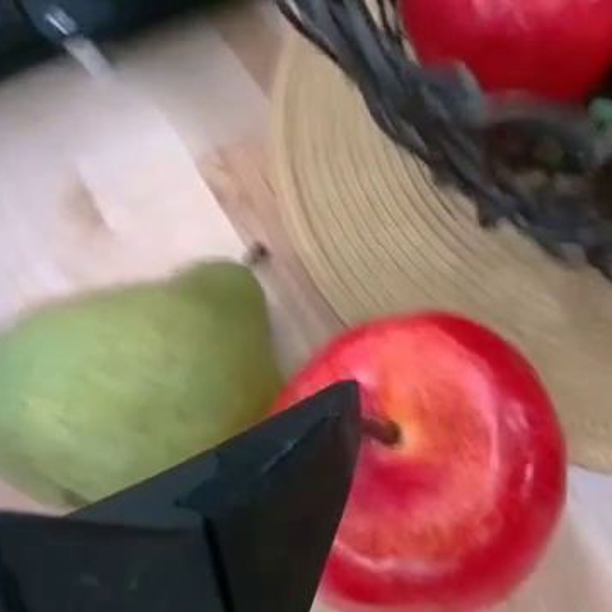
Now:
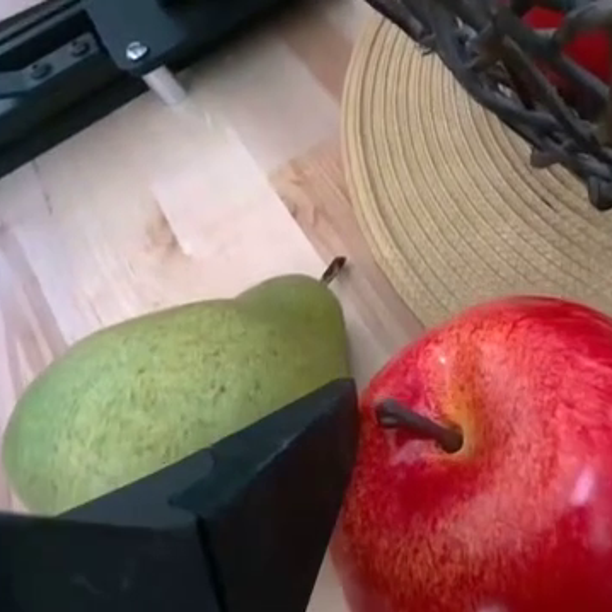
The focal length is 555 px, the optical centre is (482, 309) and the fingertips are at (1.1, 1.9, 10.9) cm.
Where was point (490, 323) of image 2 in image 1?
[411, 336]
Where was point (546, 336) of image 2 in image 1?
[458, 351]
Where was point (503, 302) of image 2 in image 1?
[418, 316]
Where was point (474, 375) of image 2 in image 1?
[405, 382]
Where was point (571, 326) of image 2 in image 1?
[475, 343]
